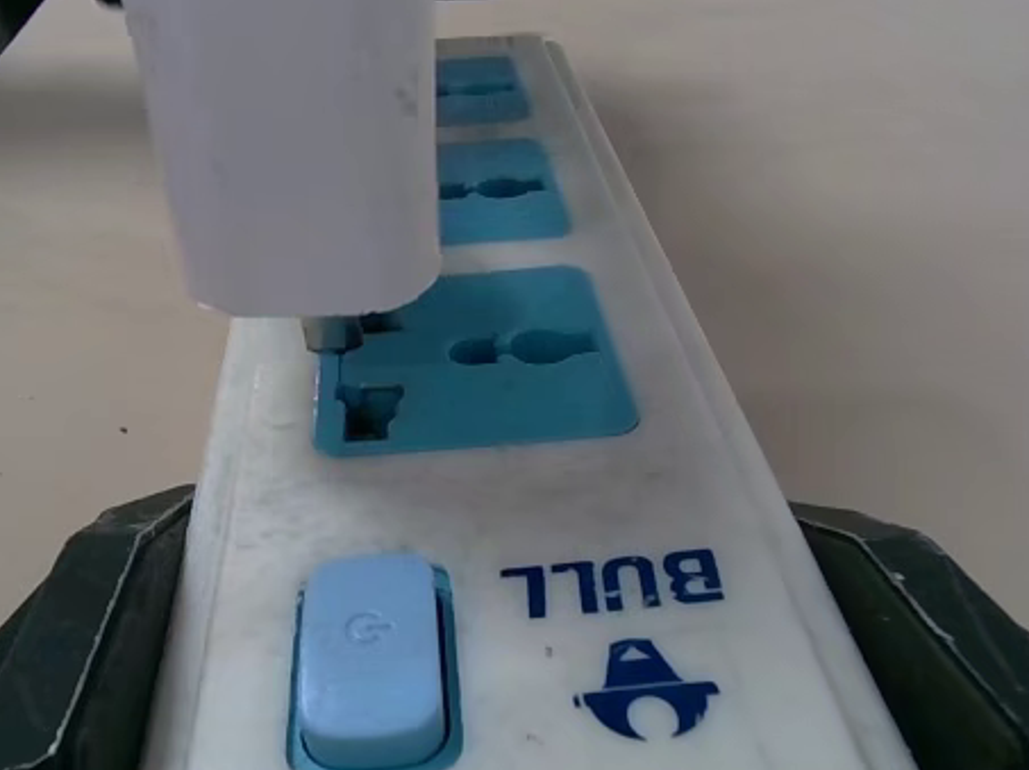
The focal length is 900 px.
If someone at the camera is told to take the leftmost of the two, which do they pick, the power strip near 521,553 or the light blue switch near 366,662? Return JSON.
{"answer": "the light blue switch"}
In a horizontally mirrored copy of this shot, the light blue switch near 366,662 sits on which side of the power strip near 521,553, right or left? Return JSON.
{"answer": "right"}
